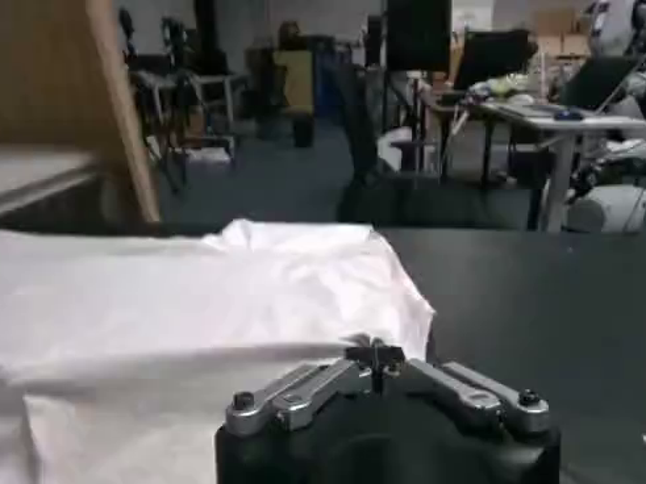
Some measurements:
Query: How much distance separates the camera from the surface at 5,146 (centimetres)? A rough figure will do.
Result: Roughly 133 cm.
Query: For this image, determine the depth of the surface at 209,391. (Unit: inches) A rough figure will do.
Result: Roughly 12 in.
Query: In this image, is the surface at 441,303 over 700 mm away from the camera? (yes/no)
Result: No.
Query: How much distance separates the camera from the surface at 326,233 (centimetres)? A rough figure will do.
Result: Roughly 54 cm.
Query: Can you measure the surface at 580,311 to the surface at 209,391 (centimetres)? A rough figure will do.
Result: Roughly 32 cm.
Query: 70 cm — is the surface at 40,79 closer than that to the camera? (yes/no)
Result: No.
